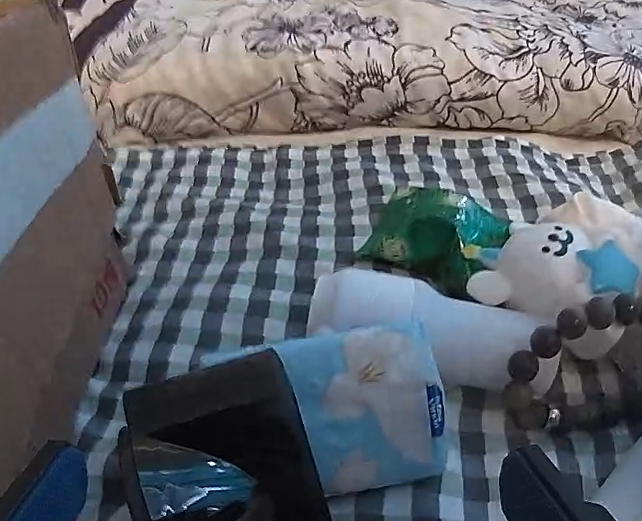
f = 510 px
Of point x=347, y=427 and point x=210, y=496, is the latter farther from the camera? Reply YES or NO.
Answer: NO.
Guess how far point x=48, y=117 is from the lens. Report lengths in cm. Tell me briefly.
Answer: Looks like 15.0 centimetres.
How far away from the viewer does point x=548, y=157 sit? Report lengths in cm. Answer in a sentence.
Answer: That's 32.2 centimetres.
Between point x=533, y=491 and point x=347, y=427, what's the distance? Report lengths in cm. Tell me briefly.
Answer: About 6.9 centimetres apart.
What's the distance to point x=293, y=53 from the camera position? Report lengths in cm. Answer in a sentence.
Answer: I'd estimate 34.6 centimetres.
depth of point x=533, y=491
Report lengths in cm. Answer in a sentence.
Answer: Its depth is about 8.7 centimetres.
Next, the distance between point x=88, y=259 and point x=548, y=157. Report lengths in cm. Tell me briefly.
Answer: Approximately 29.3 centimetres.
